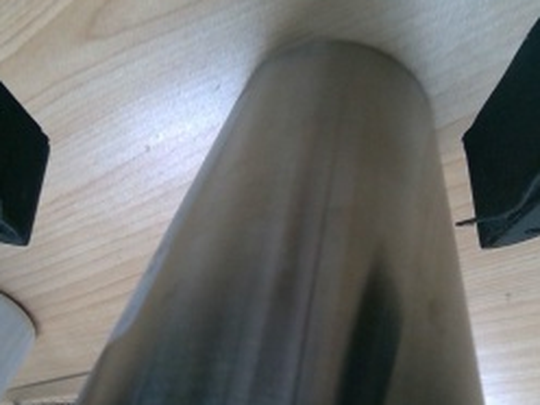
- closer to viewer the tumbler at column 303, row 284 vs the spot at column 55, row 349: tumbler at column 303, row 284
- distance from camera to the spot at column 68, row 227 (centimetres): 27.8
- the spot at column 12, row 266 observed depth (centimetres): 31.0
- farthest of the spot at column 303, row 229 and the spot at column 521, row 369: spot at column 521, row 369
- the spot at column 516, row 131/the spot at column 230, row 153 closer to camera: spot at column 516, row 131
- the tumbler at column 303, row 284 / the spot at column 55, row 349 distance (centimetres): 33.8
